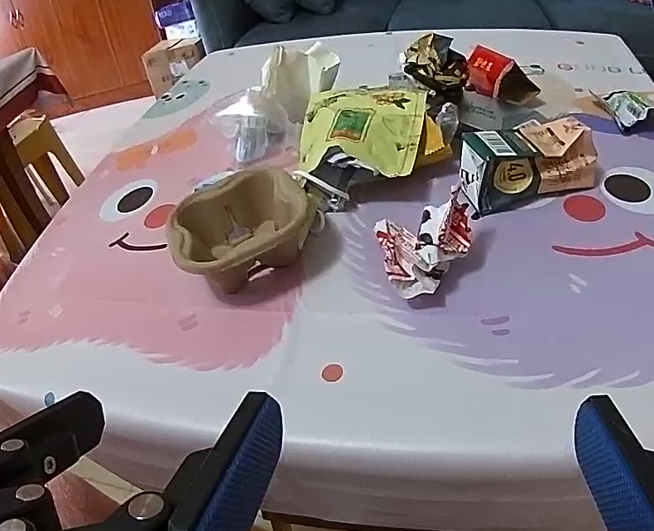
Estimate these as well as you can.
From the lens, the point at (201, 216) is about 15.6 inches away.
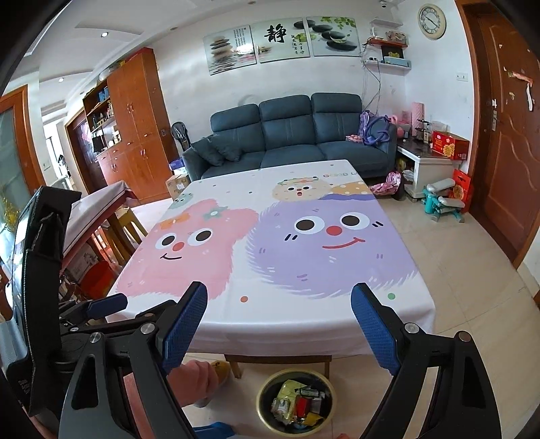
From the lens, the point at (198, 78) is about 88.1 inches away.
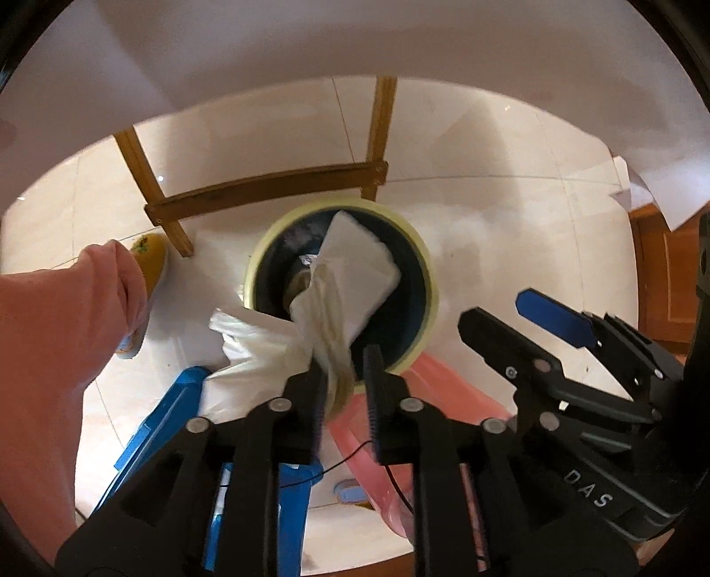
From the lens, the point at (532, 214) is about 27.7 inches away.
